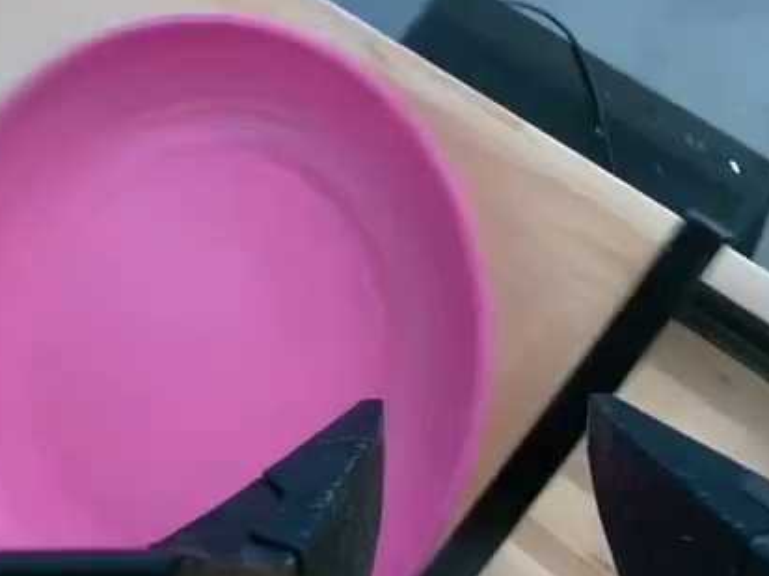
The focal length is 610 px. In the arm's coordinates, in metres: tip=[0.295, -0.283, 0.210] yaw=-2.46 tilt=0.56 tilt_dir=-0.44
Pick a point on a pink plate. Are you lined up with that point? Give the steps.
Pink plate: pixel (192, 274)
Spot straight below the gripper: (527, 417)
Offset right in the image ≈ -0.107 m
Offset up in the image ≈ 0.044 m
Image right, in the arm's axes = (cos(yaw), sin(yaw)) = (cos(-2.46), sin(-2.46)) = (-0.777, -0.630)
Image up, in the arm's axes = (-sin(yaw), cos(yaw)) = (0.630, -0.777)
Move = offset right × image right + offset up × image up = -0.107 × (-0.777, -0.630) + 0.044 × (0.630, -0.777) = (0.111, 0.033) m
Goal = tip + move = (0.295, -0.283) + (0.111, 0.033) = (0.406, -0.250) m
Length of the move = √(0.111² + 0.033²) = 0.116 m
Lined up (within 0.02 m)? 0.116 ≥ 0.02, so no
